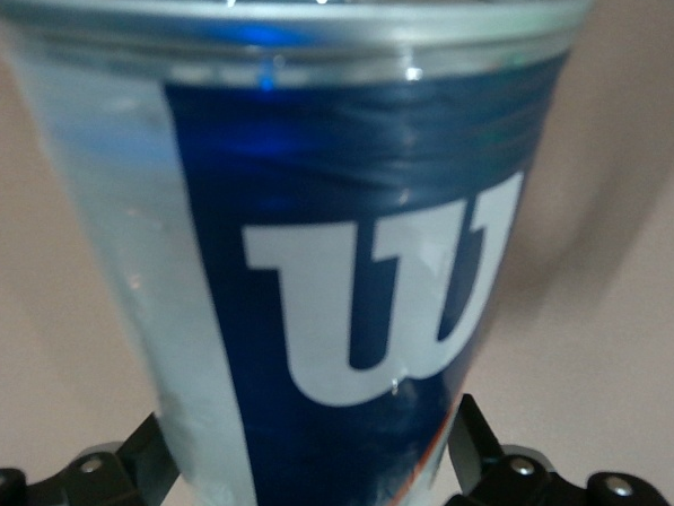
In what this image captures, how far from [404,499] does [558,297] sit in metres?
0.082

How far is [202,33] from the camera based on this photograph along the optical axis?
96 millimetres

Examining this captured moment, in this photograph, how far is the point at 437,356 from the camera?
0.465ft

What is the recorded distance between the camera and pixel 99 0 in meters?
0.097

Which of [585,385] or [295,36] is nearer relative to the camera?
[295,36]

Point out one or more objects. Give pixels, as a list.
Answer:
- clear Wilson ball can (323, 270)

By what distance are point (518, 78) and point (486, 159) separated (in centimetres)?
2.1

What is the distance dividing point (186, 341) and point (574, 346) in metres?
0.126

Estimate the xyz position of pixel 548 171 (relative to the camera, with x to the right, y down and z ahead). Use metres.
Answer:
(0.055, -0.021, 0.112)

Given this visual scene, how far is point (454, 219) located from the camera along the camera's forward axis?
12.0cm

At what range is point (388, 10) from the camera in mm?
94

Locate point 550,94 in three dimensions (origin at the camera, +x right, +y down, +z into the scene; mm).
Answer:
(51, -38, 102)

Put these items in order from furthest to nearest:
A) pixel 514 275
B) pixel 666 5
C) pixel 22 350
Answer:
pixel 22 350 → pixel 514 275 → pixel 666 5

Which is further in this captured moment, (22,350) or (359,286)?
(22,350)

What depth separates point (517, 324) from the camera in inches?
5.64

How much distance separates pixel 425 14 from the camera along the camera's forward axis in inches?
3.72

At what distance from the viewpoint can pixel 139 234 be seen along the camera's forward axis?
12.8 cm

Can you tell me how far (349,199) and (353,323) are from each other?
0.116ft
